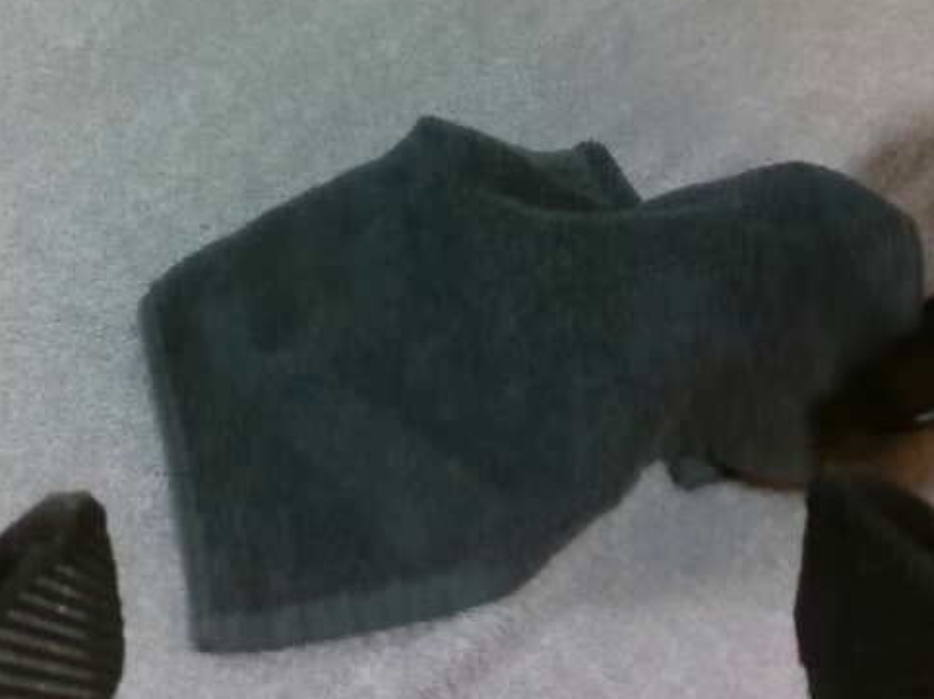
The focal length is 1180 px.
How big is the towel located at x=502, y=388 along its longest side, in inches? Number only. 10.8
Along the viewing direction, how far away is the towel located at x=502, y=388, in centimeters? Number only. 41.9
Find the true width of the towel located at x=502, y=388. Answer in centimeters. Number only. 15.2
